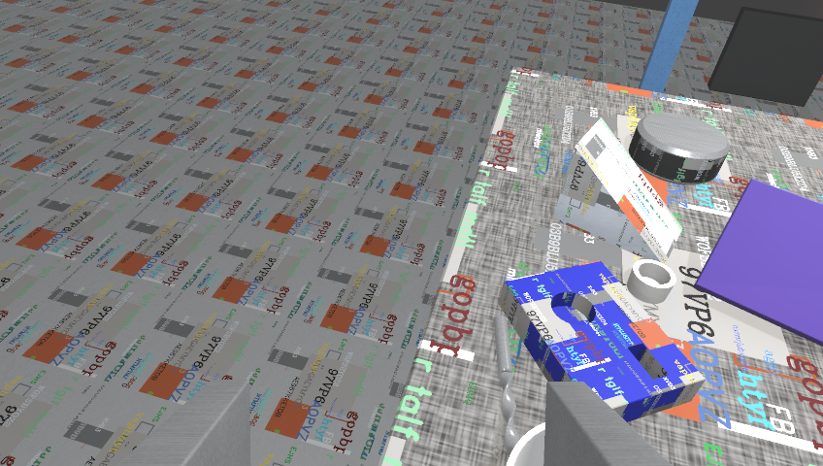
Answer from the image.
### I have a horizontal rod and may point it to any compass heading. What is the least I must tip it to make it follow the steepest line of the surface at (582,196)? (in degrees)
~90°

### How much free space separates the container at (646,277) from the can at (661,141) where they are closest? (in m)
~0.144 meters

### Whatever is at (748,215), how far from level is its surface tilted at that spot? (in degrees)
~48°

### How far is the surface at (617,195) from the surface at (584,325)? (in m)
~0.132 meters

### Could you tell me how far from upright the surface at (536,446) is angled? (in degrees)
~2°

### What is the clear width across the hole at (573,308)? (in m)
~0.029 meters

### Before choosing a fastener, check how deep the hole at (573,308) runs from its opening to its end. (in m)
~0.014 meters

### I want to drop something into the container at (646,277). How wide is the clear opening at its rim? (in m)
~0.022 meters

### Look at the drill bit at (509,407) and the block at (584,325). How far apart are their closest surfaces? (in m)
~0.004 meters

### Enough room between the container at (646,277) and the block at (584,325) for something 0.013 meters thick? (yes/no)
yes

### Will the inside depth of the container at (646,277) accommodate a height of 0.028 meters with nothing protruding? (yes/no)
no

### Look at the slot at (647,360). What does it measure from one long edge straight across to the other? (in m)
~0.011 meters

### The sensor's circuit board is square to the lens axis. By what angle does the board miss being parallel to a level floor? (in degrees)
~50°

